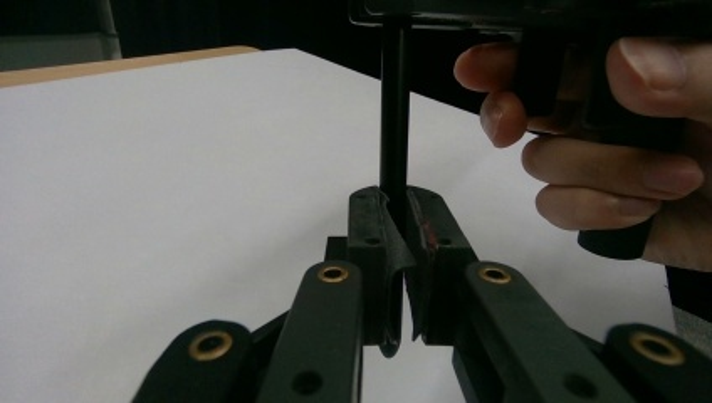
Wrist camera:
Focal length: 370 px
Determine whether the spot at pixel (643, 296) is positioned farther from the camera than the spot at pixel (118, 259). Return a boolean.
True
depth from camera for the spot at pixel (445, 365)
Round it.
16 cm.
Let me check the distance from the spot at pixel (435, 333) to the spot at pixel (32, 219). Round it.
22 cm.
